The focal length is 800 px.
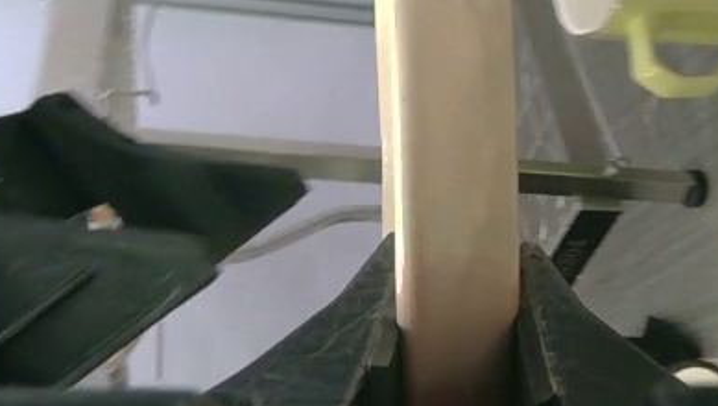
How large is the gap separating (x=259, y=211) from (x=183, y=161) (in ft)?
0.120

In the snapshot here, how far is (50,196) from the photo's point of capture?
334 mm

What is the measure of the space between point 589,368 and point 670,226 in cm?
43.9

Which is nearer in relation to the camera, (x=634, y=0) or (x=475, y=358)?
(x=475, y=358)

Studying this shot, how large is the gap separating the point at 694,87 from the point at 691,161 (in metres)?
0.139

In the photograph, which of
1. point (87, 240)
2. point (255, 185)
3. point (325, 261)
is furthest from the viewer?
point (325, 261)

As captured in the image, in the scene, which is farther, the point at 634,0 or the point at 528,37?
the point at 528,37

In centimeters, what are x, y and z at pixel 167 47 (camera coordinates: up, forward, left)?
(19.1, 100.8, 22.8)

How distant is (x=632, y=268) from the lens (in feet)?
1.748

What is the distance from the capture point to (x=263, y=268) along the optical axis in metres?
0.944

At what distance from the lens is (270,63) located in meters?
1.028

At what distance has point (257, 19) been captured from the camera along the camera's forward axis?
1.041m

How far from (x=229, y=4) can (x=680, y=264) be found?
0.715m

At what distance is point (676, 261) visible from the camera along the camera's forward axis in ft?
1.571

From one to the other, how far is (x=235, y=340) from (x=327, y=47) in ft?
1.279

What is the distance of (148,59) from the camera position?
39.20 inches

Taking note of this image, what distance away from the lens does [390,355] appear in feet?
0.313

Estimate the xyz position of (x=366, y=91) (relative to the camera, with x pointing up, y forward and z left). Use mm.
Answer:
(146, 1044, -13)

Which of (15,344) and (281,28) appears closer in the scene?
(15,344)

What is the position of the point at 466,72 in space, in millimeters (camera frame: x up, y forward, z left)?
(16, 96, -13)

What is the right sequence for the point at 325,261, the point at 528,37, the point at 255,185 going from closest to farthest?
the point at 255,185, the point at 528,37, the point at 325,261

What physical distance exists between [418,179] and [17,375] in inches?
7.99

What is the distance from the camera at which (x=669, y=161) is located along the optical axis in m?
0.489
